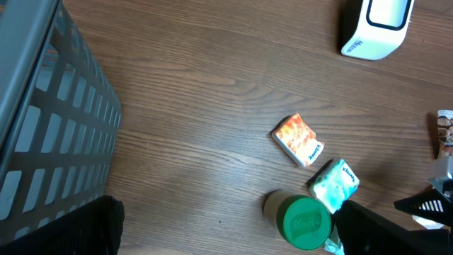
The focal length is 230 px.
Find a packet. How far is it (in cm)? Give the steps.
Position in the image: (294, 137)
Endpoints: (283, 123), (315, 160)
Span in the image = sqrt((315 - 283)^2 + (160 - 123)^2) = 49 px
Actual span: about 7.8 cm
Distance = focal length * actual span / span in the image = 230 * 7.8 / 49 = 36.6 cm
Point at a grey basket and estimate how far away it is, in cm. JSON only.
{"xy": [60, 105], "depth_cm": 15.5}
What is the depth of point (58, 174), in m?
0.168
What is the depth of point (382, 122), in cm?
42.5
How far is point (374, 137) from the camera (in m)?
0.418
